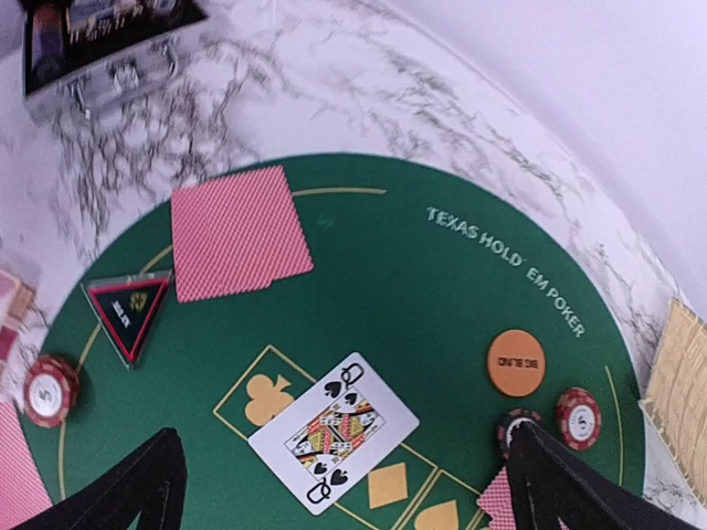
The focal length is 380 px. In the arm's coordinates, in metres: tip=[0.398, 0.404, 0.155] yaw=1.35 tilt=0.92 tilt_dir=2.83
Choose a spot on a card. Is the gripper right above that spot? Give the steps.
Card: pixel (323, 444)
Spot straight below the gripper: (320, 445)
Error right in the image ≈ 0.002 m
Error up in the image ≈ 0.000 m
Image right, in the arm's axes = (cos(yaw), sin(yaw)) = (cos(1.35), sin(1.35)) = (0.219, 0.976)
Image up, in the arm's axes = (-sin(yaw), cos(yaw)) = (-0.976, 0.219)
Move = error right · image right + error up · image up = 0.002 · (0.219, 0.976) + 0.000 · (-0.976, 0.219) = (0.000, 0.002) m
Target = tip + move = (0.398, 0.404) + (0.000, 0.002) = (0.398, 0.406) m
Length of the move = √(0.000² + 0.002²) = 0.002 m
Lined up (within 0.02 m)? 0.002 < 0.02, so yes
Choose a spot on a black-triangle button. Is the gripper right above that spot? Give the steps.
Black-triangle button: pixel (126, 308)
Spot straight below the gripper: (320, 445)
Error right in the image ≈ -0.129 m
Error up in the image ≈ 0.076 m
Image right, in the arm's axes = (cos(yaw), sin(yaw)) = (cos(1.35), sin(1.35)) = (0.219, 0.976)
Image up, in the arm's axes = (-sin(yaw), cos(yaw)) = (-0.976, 0.219)
Move = error right · image right + error up · image up = -0.129 · (0.219, 0.976) + 0.076 · (-0.976, 0.219) = (-0.102, -0.109) m
Target = tip + move = (0.398, 0.404) + (-0.102, -0.109) = (0.296, 0.295) m
Length of the move = √((-0.102)² + (-0.109)²) = 0.149 m
Lined up (within 0.02 m)? 0.149 ≥ 0.02, so no
